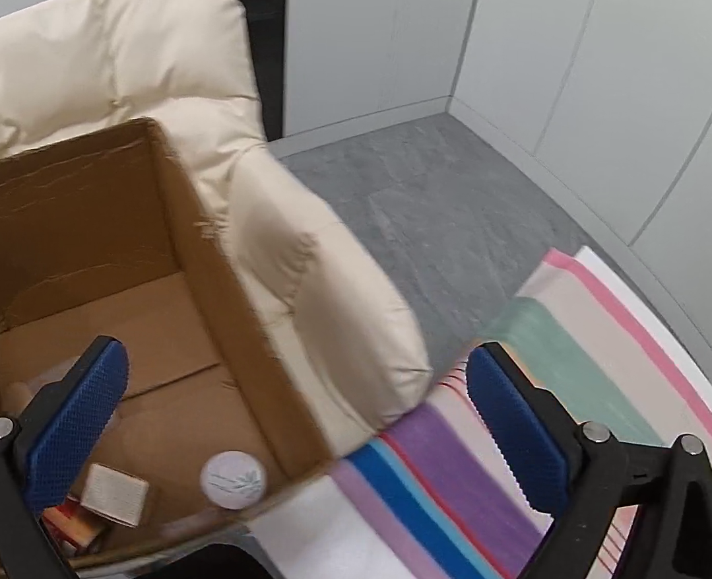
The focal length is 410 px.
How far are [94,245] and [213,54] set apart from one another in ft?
0.837

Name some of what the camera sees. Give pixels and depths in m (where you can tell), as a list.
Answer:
- striped cloth (490, 496): 0.325 m
- small white carton (115, 494): 0.260 m
- open cardboard box (226, 310)
- cream chair (81, 72): 0.344 m
- round white jar (233, 478): 0.326 m

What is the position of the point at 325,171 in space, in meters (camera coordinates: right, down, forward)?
(-0.090, -0.359, 1.208)

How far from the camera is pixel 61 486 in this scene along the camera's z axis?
0.207 feet

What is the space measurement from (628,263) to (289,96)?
1205 millimetres

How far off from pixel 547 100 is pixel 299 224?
3.803 ft

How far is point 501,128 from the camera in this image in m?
1.349

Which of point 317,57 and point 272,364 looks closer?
point 272,364

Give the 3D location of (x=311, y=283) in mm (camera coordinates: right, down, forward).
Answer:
(-42, -6, 385)

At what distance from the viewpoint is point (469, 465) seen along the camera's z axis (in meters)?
0.341

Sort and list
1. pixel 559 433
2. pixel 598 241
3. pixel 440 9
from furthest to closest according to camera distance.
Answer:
pixel 598 241 > pixel 440 9 > pixel 559 433

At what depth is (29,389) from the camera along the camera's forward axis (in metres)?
0.295

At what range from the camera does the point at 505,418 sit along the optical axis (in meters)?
0.093

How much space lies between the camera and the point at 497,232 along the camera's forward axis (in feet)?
3.834

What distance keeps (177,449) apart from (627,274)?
1.356m

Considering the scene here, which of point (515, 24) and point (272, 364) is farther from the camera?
point (515, 24)

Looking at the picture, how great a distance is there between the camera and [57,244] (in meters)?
0.322

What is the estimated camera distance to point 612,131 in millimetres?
985
